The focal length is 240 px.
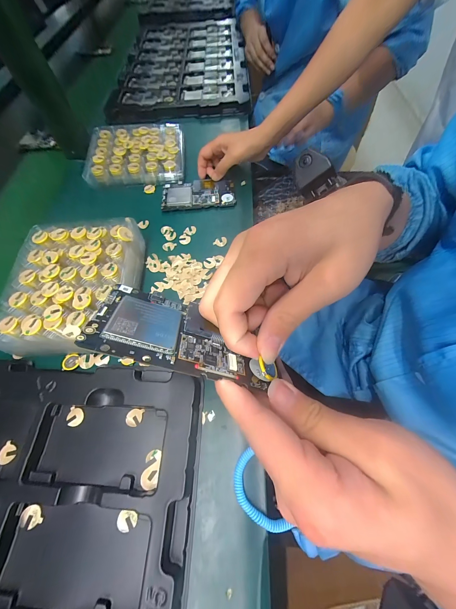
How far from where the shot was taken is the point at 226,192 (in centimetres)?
41.5

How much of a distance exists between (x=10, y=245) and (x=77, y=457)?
1.466 m

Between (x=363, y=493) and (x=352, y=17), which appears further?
(x=352, y=17)

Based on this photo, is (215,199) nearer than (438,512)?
No

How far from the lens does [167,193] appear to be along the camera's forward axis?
1.369 feet

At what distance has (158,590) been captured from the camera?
18.7cm

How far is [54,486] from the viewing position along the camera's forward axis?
231 mm

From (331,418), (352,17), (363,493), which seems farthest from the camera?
(352,17)

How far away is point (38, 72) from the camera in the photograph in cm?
36.8

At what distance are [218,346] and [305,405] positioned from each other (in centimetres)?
6.6

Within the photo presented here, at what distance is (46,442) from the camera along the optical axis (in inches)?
9.92

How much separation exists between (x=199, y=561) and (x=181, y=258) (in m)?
0.328

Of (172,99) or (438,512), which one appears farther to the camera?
(172,99)

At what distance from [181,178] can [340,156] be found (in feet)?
1.982

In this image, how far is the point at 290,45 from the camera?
0.588 metres

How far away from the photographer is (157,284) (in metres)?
0.341

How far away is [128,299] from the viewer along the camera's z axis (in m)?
0.164

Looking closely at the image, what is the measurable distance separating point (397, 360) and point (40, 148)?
2.551ft

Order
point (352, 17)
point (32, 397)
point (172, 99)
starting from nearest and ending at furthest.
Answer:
point (32, 397) → point (352, 17) → point (172, 99)

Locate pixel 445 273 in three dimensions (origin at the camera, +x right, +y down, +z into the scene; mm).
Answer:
(229, -33, 254)

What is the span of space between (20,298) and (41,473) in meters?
0.187

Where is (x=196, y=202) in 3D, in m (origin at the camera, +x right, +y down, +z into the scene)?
(-0.054, -0.172, 0.408)

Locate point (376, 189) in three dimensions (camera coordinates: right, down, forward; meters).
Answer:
(0.116, -0.089, 0.188)
